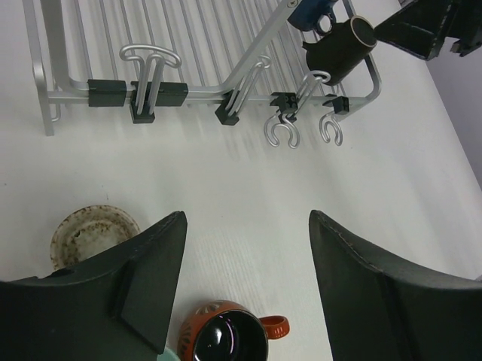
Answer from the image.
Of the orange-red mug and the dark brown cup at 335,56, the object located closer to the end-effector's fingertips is the orange-red mug.
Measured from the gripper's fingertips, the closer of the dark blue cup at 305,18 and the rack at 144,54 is the rack.
